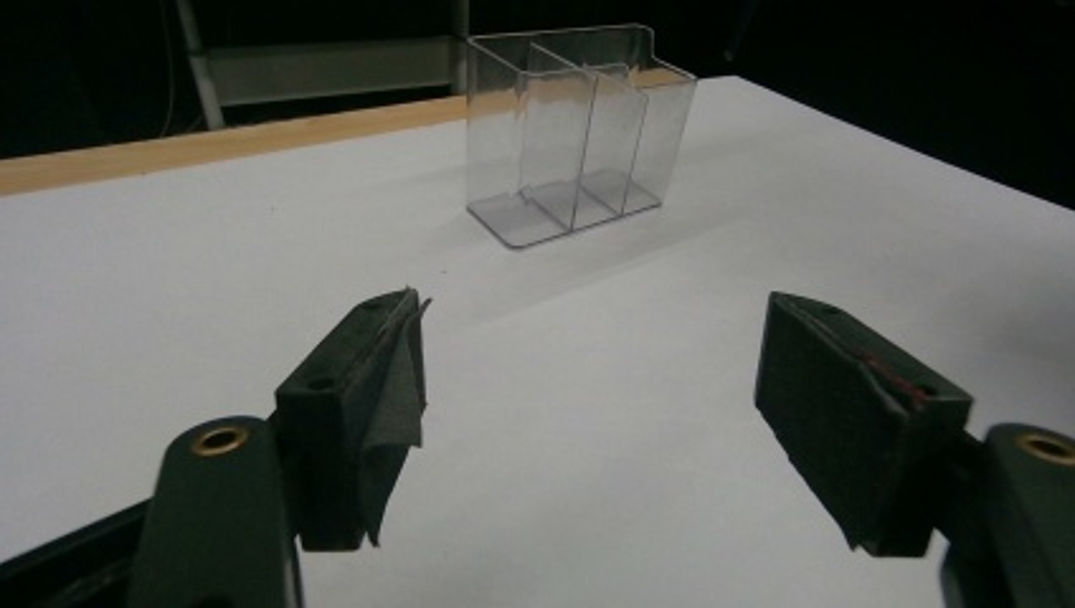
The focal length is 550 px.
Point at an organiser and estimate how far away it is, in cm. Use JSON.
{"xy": [576, 100], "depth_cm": 28.0}
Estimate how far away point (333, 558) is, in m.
0.178
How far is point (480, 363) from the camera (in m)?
0.250
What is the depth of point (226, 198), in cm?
33.3
